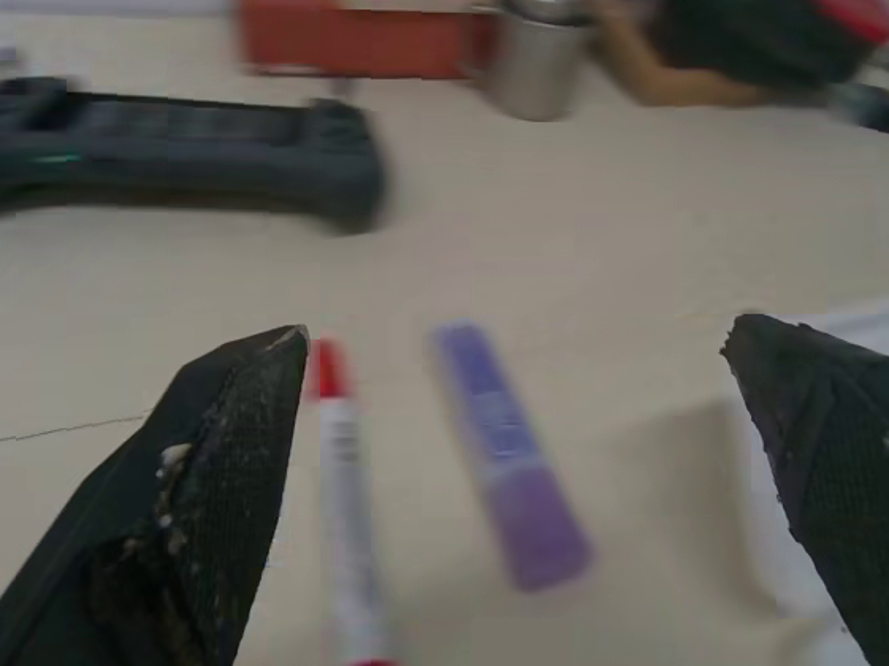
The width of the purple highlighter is 27 mm.
